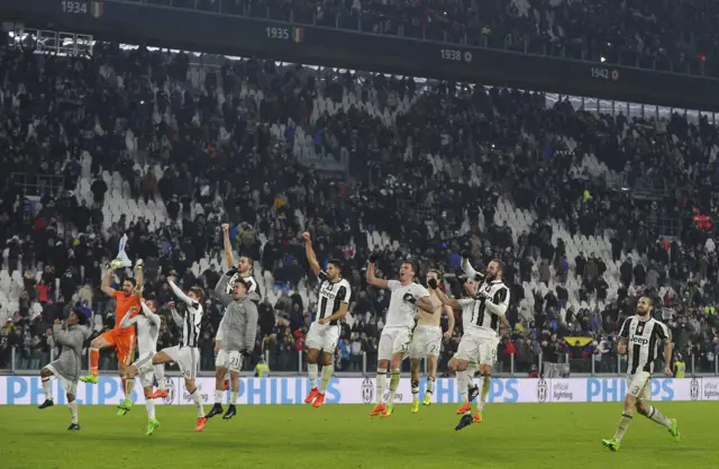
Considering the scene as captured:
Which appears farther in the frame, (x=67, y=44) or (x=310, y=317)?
(x=67, y=44)

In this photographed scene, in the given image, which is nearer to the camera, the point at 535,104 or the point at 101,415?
the point at 101,415

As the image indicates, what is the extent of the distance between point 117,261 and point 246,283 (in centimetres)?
225

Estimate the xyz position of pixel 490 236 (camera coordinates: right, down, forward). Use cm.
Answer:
(502, 9, 4938)

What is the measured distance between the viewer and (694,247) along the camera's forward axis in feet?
180

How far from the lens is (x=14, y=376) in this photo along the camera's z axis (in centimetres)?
3272

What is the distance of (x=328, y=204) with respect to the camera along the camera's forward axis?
1843 inches

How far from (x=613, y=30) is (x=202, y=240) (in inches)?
1122

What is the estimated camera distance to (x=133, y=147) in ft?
152

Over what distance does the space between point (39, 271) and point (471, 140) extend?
75.9 ft

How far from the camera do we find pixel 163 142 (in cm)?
4612

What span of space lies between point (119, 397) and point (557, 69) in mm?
31700

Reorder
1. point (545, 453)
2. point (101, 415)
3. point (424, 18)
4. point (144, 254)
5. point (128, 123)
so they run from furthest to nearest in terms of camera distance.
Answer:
1. point (424, 18)
2. point (128, 123)
3. point (144, 254)
4. point (101, 415)
5. point (545, 453)

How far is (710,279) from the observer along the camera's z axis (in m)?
53.0

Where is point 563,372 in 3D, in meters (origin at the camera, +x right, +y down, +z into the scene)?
(6.68, 4.53, 42.22)

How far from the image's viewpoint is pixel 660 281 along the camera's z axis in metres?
51.8

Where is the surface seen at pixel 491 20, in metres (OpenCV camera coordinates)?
(6.04, -9.76, 58.91)

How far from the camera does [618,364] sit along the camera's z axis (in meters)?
43.2

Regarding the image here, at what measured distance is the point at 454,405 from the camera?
1409 inches

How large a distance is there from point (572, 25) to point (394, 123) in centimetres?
1143

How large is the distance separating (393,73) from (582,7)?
34.8 feet

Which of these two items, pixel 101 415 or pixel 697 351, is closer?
pixel 101 415

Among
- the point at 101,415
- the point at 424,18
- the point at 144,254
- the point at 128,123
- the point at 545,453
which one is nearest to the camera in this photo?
the point at 545,453
